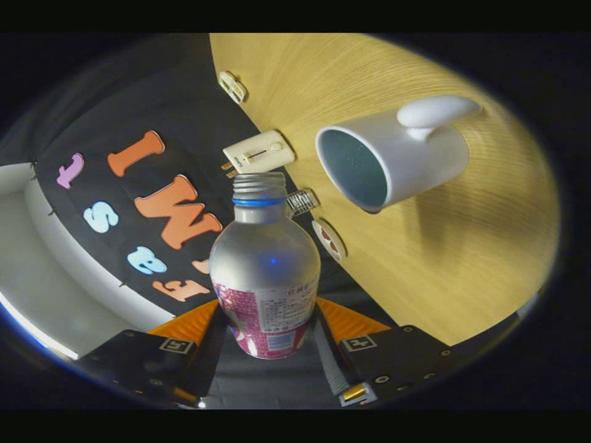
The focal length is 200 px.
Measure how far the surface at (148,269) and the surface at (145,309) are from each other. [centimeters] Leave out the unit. 69.0
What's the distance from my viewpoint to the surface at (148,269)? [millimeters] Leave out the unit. 923
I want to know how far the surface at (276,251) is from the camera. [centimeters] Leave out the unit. 9.7
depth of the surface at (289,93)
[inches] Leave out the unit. 10.3
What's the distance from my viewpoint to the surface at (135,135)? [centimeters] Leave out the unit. 58.7
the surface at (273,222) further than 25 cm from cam Nope
